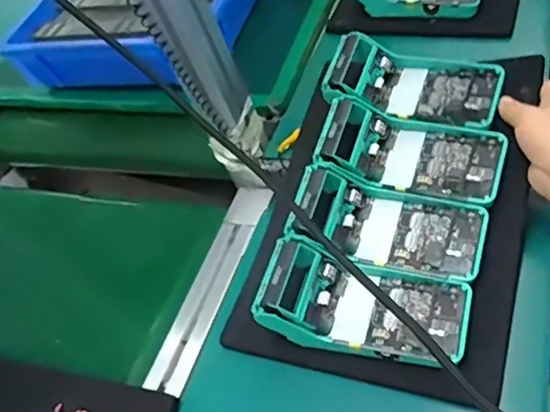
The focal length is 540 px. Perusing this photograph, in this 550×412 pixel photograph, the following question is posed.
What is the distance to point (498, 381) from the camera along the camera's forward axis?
0.406 metres

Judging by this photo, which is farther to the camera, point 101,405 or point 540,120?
point 101,405

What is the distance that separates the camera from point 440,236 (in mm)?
475

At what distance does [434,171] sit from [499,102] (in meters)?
0.094

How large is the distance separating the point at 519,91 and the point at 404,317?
1.105 feet

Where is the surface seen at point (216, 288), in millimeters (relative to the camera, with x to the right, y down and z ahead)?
(-57, 84, 569)

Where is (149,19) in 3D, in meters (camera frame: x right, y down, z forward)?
(-0.104, -0.159, 0.485)

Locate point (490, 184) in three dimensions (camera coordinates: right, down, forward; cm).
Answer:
(19.6, -1.9, 46.8)

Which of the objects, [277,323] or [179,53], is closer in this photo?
[277,323]

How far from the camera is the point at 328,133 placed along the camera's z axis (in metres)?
0.508

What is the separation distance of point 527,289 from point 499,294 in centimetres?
3.7

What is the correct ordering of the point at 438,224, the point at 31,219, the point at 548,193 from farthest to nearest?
the point at 31,219 → the point at 438,224 → the point at 548,193

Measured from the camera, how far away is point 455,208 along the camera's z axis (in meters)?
0.480

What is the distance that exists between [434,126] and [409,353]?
0.224 meters

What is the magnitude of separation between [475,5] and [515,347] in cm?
44.0

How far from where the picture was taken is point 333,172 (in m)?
0.501

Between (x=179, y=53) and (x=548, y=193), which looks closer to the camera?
(x=548, y=193)

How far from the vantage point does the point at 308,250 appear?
472mm

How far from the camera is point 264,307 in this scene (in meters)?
0.440

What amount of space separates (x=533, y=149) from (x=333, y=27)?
40.8cm

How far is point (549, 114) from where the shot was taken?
1.433 feet

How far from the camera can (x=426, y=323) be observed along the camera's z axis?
0.438m

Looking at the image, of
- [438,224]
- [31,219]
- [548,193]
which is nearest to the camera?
[548,193]
